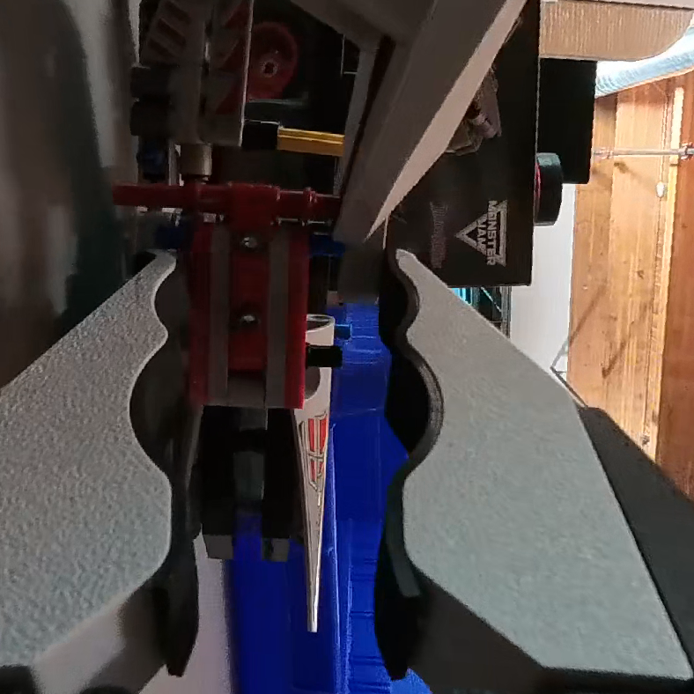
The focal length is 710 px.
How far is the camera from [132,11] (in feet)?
0.656

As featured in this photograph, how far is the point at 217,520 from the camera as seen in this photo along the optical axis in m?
0.167

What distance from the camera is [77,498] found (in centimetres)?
7.7

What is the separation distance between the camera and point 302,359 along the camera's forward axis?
0.149 m

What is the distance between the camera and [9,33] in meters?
0.126

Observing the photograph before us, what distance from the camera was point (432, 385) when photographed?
9.8 centimetres
